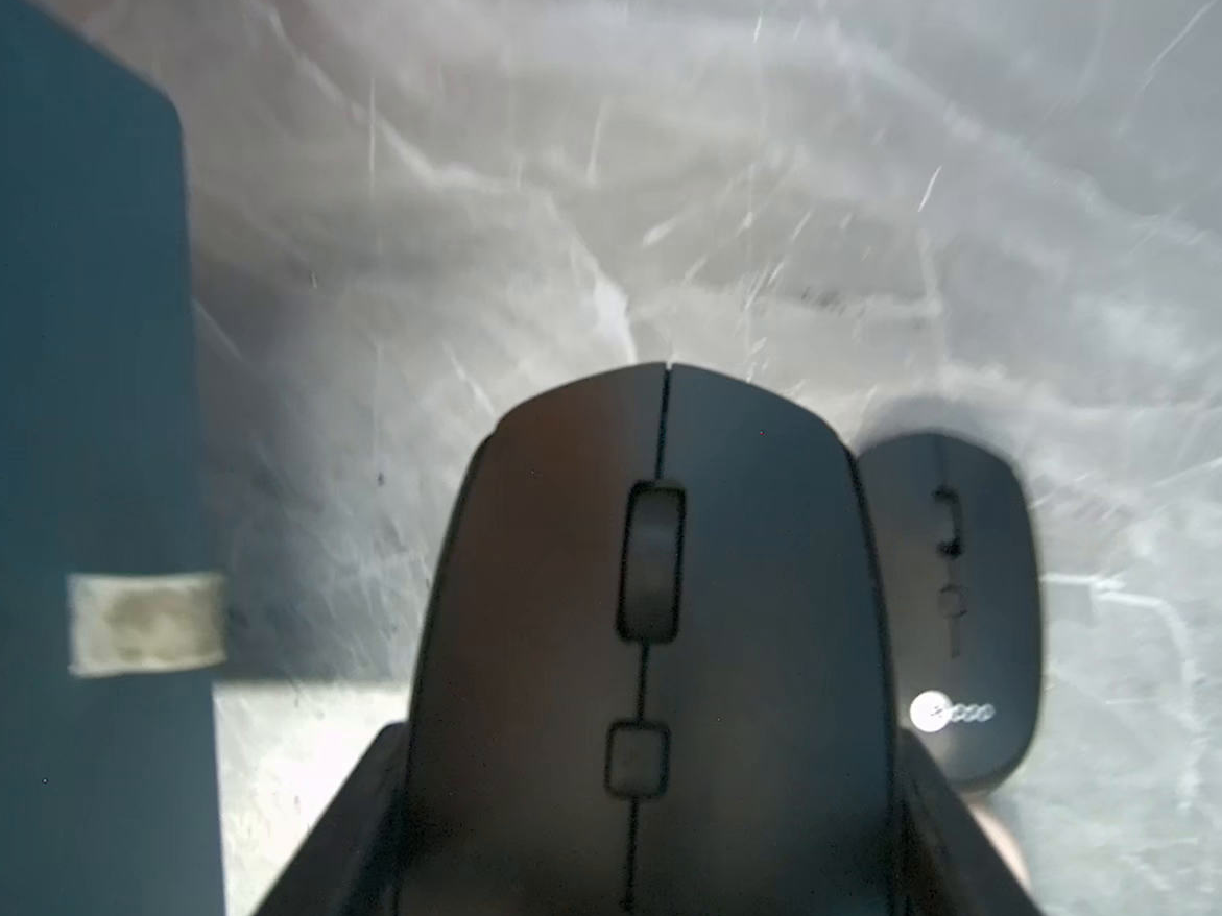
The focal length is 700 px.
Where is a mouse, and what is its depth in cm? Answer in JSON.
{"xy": [650, 853], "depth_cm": 7.2}
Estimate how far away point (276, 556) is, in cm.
21.1
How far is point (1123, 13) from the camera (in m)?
0.23
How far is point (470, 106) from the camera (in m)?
0.22
